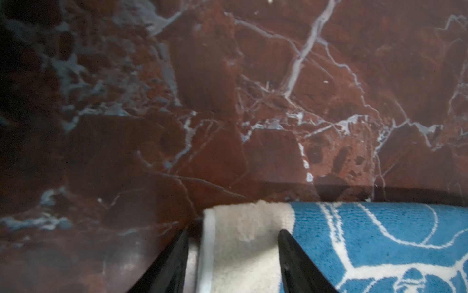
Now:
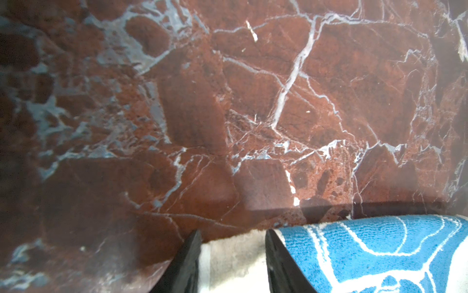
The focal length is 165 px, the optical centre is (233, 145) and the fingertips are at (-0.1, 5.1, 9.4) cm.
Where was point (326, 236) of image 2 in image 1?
[341, 214]
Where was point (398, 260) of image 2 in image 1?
[426, 252]
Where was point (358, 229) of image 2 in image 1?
[378, 211]
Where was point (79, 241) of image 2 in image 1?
[97, 193]
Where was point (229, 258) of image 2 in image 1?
[234, 221]
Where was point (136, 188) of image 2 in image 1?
[148, 148]
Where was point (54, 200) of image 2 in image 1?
[76, 152]
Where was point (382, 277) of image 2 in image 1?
[405, 268]
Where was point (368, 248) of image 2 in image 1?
[389, 233]
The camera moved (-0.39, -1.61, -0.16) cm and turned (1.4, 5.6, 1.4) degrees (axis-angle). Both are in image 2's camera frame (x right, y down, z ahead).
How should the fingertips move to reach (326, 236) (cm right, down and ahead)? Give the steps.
Same point in image 1: (341, 214)
Lens distortion: small
Corrected for the turn = (341, 214) rotated by (-1.4, -5.6, -1.4) degrees = (322, 212)
Shift in y = 212 − 236 = -24 px
Pixels from centre = 212 − 145 = 67 px
Depth = (focal length × move down − pixels from centre × move ahead) ÷ shift = (165 × (-1.61) − 67 × (-0.16)) ÷ (-24) = (-265.65 − (-10.72)) ÷ (-24) = -254.93 ÷ (-24) = 10.6 cm
Right of the camera ≈ 6.1 cm
Down from the camera ≈ 5.5 cm
Offset = (right, down, depth) − fingertips = (6.1, 5.5, 10.6) − (-0.1, 5.1, 9.4) = (6.2, 0.4, 1.2) cm
Between the fingers? no
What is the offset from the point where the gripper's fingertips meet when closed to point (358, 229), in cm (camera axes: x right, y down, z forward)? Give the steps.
Same point in image 1: (378, 211)
Lens distortion: small, but non-square pixels can throw off triangulation
Depth ≈ 12.5 cm
Right of the camera ≈ 9.5 cm
Down from the camera ≈ 5.9 cm
Offset = (right, down, depth) − fingertips = (9.5, 5.9, 12.5) − (-0.1, 5.1, 9.4) = (9.6, 0.8, 3.1) cm
Between the fingers? no
